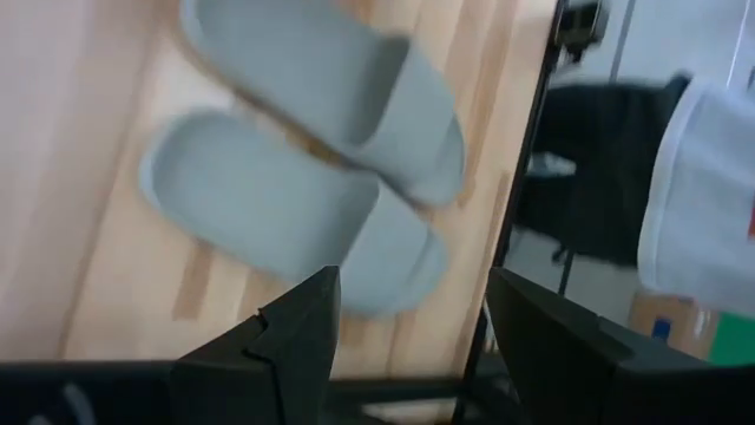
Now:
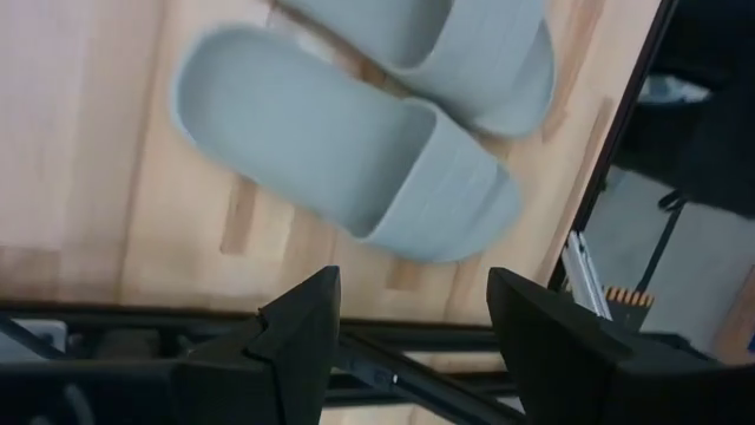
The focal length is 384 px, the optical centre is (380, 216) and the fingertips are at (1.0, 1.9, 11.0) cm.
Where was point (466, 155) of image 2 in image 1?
[403, 219]
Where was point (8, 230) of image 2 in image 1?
out of view
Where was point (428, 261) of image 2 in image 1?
[374, 314]
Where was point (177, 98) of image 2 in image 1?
[151, 172]
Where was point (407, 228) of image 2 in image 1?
[356, 284]
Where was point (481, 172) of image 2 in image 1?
[415, 234]
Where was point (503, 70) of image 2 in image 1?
[428, 149]
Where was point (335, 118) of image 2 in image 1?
[292, 188]
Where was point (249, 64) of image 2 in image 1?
[218, 143]
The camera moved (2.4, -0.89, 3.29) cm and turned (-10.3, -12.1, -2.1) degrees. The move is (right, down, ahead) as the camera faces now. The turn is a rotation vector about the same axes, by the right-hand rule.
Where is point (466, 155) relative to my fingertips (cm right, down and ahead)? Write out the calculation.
Same point in image 1: (403, 219)
Lens distortion: small
With the camera's turn undone = (403, 219) rotated by (10.3, 12.1, 2.1) degrees = (489, 150)
Shift in x = 489 - 466 = 23 px
Pixels from centre = 489 - 380 = 109 px
Depth = (focal length * move right - pixels from centre * move ahead) / shift = (384 * 2.4 - 109 * 3.29) / 23 = (921.6 - 358.61) / 23 = 562.99 / 23 = 24.5 cm
Right of the camera = (x - centre x) * depth / focal length = (466 - 380) * 24.5 / 384 = 5.5 cm
Down from the camera = (y - centre y) * depth / focal length = (155 - 216) * 24.5 / 384 = -3.9 cm
From the fingertips = (right, down, depth) - fingertips = (5.5, -3.9, 24.5) - (1.0, 1.9, 11.0) = (4.5, -5.8, 13.5) cm
Would closing now pinch that exact spot? no
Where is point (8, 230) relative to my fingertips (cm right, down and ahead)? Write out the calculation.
Same point in image 1: out of view, so can't triangulate
Estimated depth ~ 21.3 cm
Right of the camera ~ -20.9 cm
Down from the camera ~ 0.8 cm
From the fingertips = (right, down, depth) - fingertips = (-20.9, 0.8, 21.3) - (1.0, 1.9, 11.0) = (-21.9, -1.1, 10.3) cm
Would closing now pinch that exact spot? no
